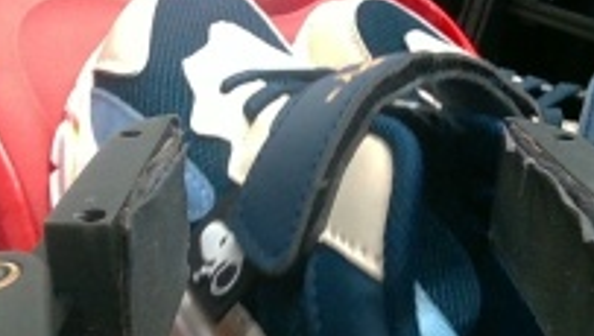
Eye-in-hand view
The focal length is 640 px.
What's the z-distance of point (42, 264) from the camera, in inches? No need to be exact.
about 3 in
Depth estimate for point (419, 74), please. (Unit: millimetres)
about 132 mm
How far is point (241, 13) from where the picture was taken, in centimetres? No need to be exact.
about 21 cm
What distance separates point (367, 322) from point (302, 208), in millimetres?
about 24 mm
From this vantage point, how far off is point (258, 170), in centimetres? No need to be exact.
about 13 cm
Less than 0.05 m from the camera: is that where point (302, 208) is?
no
